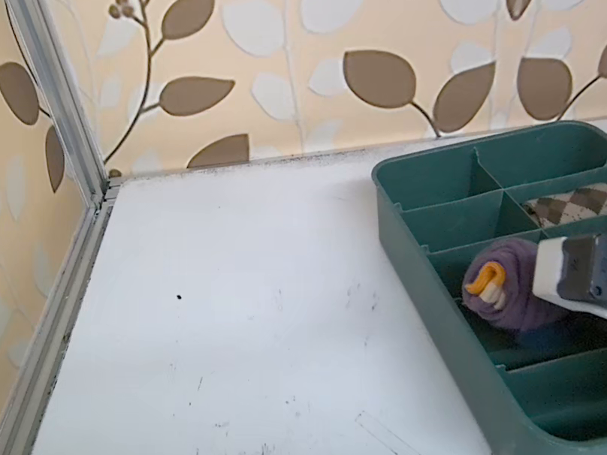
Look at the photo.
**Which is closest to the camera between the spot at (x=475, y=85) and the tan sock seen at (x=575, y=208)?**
In the comparison between the spot at (x=475, y=85) and the tan sock seen at (x=575, y=208), the closer to the camera is the tan sock seen at (x=575, y=208).

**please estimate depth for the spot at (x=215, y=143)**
The spot at (x=215, y=143) sits 29 inches from the camera.

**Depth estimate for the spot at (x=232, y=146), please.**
From the lens, the spot at (x=232, y=146) is about 29 inches away.

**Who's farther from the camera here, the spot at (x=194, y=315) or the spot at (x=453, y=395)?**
Of the spot at (x=194, y=315) and the spot at (x=453, y=395), the more remote from the camera is the spot at (x=194, y=315).

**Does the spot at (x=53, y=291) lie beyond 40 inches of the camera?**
nope

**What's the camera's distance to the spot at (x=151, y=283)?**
The spot at (x=151, y=283) has a depth from the camera of 22 inches.

